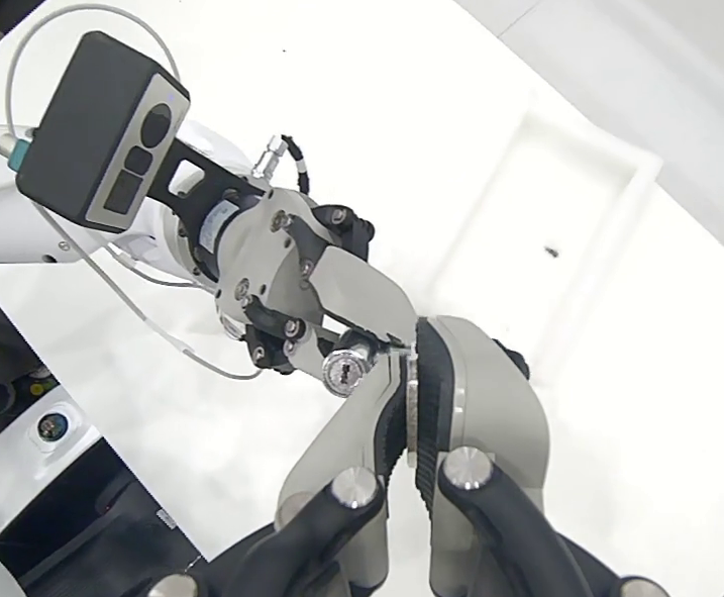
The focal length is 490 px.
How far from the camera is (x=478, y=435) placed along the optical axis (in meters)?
0.098

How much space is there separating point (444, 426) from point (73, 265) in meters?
0.560

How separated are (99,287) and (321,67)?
337 millimetres

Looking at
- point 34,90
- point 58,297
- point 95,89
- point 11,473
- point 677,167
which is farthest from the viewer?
point 677,167

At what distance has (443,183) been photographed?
0.520m

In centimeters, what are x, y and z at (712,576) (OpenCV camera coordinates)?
(33.7, 26.9, 39.6)

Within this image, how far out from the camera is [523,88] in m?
0.519

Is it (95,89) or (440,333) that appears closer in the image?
(440,333)

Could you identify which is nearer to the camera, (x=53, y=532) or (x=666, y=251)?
(x=666, y=251)

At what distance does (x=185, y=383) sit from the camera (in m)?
0.513

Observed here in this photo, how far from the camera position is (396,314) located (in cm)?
20.1

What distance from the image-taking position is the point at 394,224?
51.8 centimetres

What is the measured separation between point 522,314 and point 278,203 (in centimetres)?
29.5

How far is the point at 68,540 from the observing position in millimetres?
820

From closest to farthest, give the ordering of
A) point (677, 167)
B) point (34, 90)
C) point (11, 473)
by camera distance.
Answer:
1. point (34, 90)
2. point (11, 473)
3. point (677, 167)

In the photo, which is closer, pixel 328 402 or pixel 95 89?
pixel 95 89

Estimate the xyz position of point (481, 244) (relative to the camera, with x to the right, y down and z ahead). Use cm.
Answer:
(11.7, -5.5, 49.0)

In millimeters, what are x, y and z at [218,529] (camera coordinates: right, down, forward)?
(-145, 227, 475)

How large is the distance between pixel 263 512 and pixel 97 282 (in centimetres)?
29.8

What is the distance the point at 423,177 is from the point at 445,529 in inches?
18.79

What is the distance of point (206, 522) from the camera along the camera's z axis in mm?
478

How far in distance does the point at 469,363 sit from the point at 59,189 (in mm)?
180

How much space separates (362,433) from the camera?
0.320 ft
